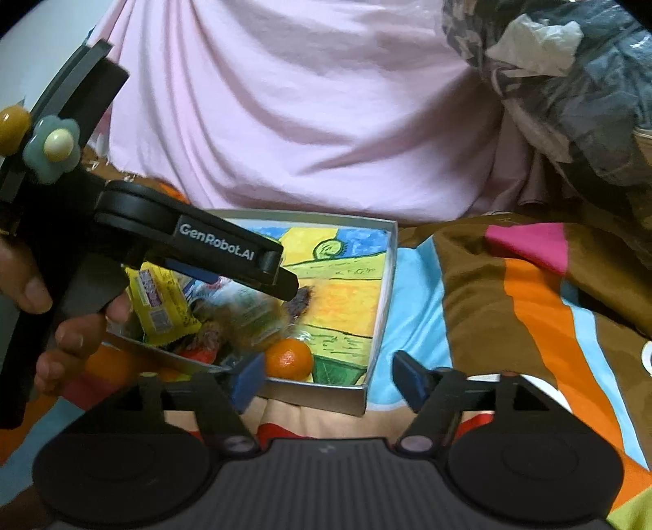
Order the surface at [408, 66] and the orange mandarin at [290, 360] by distance to the camera: which is closest?
Answer:
orange mandarin at [290, 360]
What margin of depth does the surface at [156, 179] have over the surface at [463, 79] (centimetres)? Roughly is fine. Leave out the unit.
Answer:
11
Of the surface at [154, 299] and the surface at [474, 162], is the latter farther from the camera? Write 1 for yes and 0 for no.
Answer:
1
Report the depth value at the surface at [217, 179]. In centimetres, please. Roughly is fine. Leave out the unit.
Answer:
47
Is it more than 7 centimeters from the camera to the surface at [153, 203]? Write 1 for yes and 0 for no.
Answer:
1
